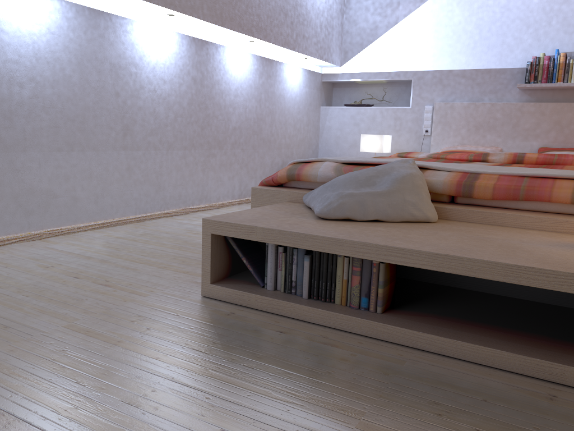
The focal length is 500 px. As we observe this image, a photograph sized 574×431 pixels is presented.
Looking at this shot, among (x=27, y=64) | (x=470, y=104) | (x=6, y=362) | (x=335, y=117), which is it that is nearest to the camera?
(x=6, y=362)

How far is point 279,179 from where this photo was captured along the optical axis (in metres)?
2.51

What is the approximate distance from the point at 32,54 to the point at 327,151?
3.48m

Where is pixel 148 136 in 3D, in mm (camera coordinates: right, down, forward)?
(-945, -540, 3384)

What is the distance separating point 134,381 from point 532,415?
96 cm

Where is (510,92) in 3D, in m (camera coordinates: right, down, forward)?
(2.07, -1.13, 4.59)

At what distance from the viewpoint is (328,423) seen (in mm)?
1097

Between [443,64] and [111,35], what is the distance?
10.5 ft

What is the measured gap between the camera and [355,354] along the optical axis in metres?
1.45

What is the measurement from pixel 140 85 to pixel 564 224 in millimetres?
2612

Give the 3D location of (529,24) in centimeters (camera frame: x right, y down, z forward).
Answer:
(218, -170, 445)

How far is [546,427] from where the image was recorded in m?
1.12

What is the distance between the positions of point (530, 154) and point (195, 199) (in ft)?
8.24

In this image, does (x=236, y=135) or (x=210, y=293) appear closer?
(x=210, y=293)

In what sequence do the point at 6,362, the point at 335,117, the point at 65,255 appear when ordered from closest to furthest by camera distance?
the point at 6,362, the point at 65,255, the point at 335,117

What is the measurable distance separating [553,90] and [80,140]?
3942 mm

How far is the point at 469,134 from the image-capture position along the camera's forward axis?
15.5 ft

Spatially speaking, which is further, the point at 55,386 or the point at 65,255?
the point at 65,255

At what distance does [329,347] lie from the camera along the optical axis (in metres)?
1.50

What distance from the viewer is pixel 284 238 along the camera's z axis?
5.56 ft

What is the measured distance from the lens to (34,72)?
264cm

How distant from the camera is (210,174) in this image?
4.01 m

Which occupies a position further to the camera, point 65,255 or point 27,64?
point 27,64
